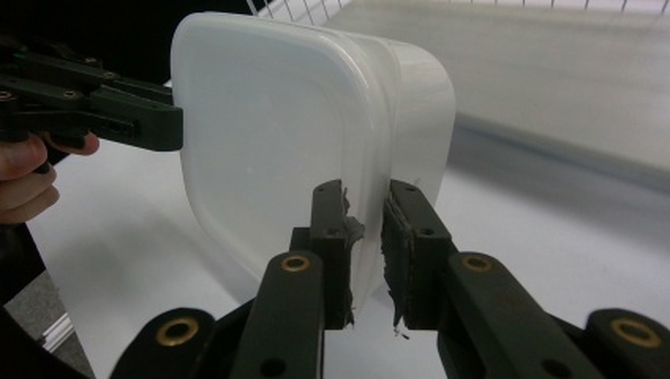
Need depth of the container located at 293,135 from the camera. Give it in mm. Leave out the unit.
141
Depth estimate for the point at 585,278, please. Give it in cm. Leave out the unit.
18.2
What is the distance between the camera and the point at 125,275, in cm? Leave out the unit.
28.1
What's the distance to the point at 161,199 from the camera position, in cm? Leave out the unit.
32.6
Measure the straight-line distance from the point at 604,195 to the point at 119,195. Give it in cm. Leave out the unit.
41.1
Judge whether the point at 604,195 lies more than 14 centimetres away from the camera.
yes
